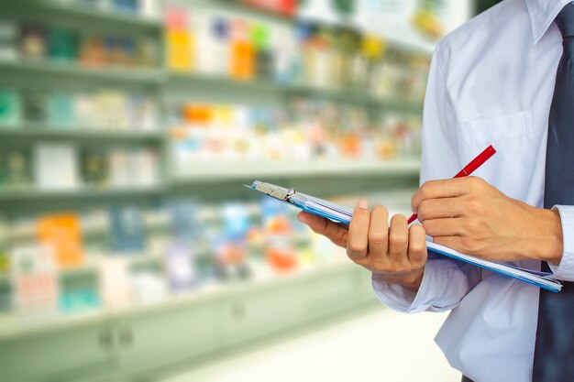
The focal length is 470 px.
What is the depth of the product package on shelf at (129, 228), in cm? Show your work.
Edges: (126, 206), (126, 251)
Real span: about 29.4 cm
Apparent span = 251 - 206 = 45 px
Depth = focal length * real span / apparent span = 470 * 29.4 / 45 = 307.1 cm
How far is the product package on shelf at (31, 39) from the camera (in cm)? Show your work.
Edges: (33, 24), (33, 58)
Real span: about 19.5 cm
Apparent span = 58 - 24 = 34 px
Depth = focal length * real span / apparent span = 470 * 19.5 / 34 = 269.6 cm
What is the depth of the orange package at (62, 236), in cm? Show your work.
Edges: (61, 213), (61, 266)
Real span: about 32.0 cm
Apparent span = 266 - 213 = 53 px
Depth = focal length * real span / apparent span = 470 * 32.0 / 53 = 283.8 cm
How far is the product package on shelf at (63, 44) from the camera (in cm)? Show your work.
Edges: (63, 29), (63, 60)
Real span: about 18.9 cm
Apparent span = 60 - 29 = 31 px
Depth = focal length * real span / apparent span = 470 * 18.9 / 31 = 286.5 cm
